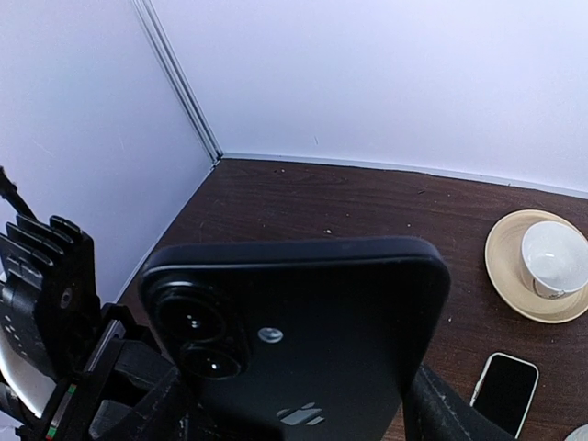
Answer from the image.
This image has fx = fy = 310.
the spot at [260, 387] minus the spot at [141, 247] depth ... -23 in
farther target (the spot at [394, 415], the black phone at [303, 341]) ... The spot at [394, 415]
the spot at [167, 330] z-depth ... 3 in
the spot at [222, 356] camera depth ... 3 in
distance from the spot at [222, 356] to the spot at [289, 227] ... 20 in
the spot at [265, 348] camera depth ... 3 in
